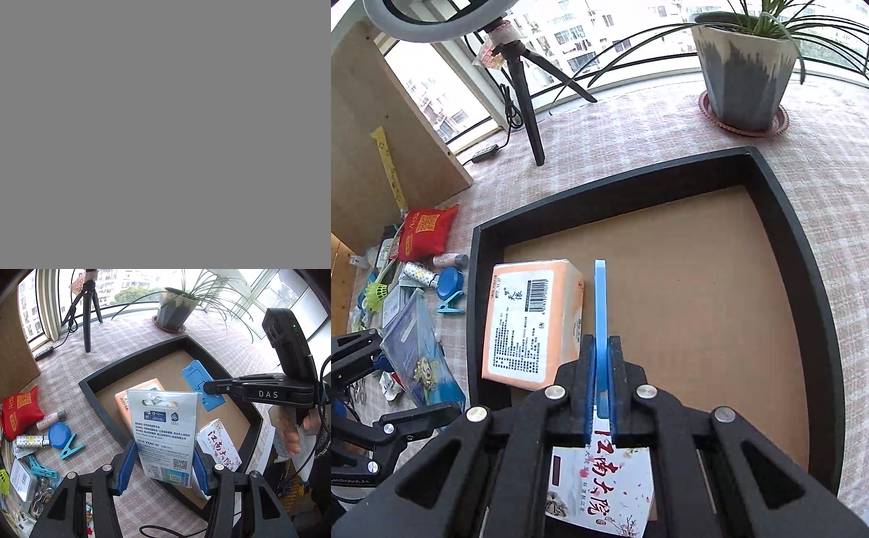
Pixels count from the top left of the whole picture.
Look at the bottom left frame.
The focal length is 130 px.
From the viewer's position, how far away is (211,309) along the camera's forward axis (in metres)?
0.707

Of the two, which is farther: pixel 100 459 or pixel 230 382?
pixel 100 459

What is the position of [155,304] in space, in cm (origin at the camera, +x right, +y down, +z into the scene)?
(-3.8, -48.0, 43.7)

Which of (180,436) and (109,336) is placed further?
(109,336)

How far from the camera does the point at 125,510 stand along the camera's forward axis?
0.530ft

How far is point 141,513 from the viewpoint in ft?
0.547

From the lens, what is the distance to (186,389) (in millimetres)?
298

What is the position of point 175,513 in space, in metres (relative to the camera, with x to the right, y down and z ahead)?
(0.021, 0.199, 0.182)

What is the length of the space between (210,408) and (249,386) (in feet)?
0.315

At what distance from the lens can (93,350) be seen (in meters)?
0.265

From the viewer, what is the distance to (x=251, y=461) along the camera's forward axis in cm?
28.5

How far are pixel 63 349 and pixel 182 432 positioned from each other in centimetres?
36.5

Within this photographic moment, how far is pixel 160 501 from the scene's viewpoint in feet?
0.614

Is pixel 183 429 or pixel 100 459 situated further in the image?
pixel 100 459

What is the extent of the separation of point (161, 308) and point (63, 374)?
34.2cm

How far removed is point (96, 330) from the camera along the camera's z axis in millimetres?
293

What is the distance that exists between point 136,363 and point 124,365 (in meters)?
0.032
